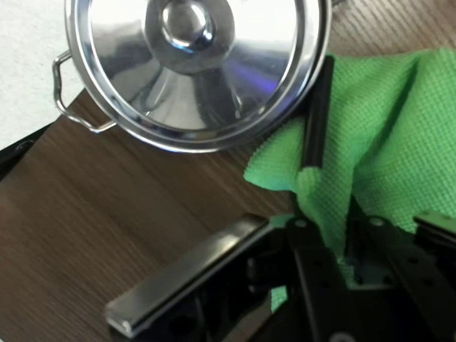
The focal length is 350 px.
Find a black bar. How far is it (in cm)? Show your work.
Location: (316, 118)
Endpoints: (310, 167), (324, 59)
Apparent size = √((324 - 310)² + (167 - 59)²) = 109 px
True size ≈ 4.5 cm
Distance from the camera = focal length · true size / apparent size = 350 · 4.5 / 109 = 14.4 cm
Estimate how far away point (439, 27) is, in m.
0.162
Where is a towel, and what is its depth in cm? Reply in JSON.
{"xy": [435, 142], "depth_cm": 14.5}
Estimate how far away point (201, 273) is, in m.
0.098
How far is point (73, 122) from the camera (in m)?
0.180
